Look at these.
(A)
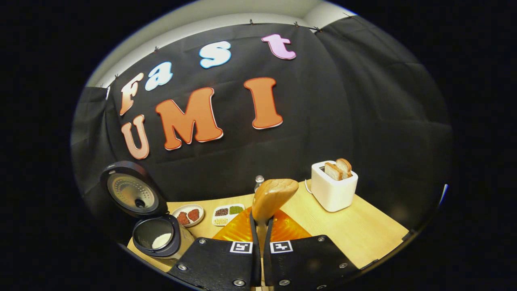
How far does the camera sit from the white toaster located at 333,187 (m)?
0.347 m
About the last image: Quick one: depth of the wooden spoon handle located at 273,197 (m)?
0.097 m
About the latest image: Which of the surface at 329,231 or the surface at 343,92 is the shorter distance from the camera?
The surface at 329,231
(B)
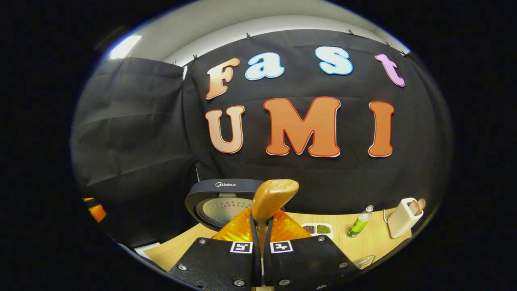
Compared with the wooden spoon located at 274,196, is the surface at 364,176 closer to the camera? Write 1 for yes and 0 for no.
0
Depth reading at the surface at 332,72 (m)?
0.444 m
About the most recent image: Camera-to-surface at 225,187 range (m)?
0.199 m
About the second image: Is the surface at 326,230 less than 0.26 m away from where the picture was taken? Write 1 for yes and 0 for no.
0
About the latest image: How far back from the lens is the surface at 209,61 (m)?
0.735 m
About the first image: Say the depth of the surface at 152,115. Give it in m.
0.529 m
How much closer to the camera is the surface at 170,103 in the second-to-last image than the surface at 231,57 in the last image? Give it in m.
0.130 m
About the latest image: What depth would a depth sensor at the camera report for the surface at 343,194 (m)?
0.520 m
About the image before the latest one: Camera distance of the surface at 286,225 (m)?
0.093 m
